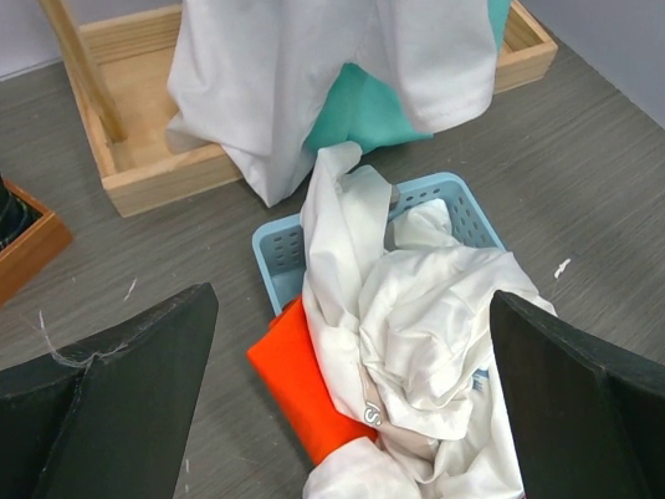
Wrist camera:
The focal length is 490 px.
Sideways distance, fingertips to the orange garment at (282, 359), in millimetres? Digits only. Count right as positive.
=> -52
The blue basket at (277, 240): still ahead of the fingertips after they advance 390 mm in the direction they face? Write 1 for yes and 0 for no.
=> 0
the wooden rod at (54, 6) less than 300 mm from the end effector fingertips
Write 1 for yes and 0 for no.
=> 0
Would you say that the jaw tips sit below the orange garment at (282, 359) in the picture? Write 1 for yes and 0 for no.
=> 0
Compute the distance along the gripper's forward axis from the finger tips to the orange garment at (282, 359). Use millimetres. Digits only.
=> 73
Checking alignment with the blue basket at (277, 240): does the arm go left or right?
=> left
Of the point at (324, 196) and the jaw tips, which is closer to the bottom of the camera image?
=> the jaw tips
